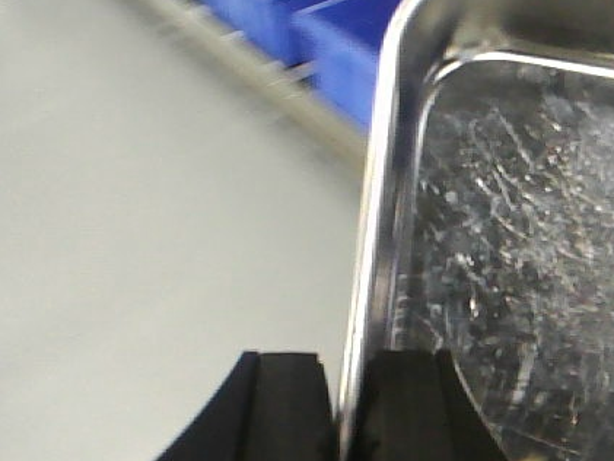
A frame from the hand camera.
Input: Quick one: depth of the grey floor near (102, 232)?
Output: 1569 millimetres.
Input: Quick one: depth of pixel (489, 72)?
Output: 210 millimetres.
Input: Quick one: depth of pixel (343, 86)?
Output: 1152 millimetres.
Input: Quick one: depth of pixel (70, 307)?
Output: 1510 millimetres.
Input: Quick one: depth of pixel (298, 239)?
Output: 1466 millimetres.
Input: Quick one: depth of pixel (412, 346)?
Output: 183 millimetres.
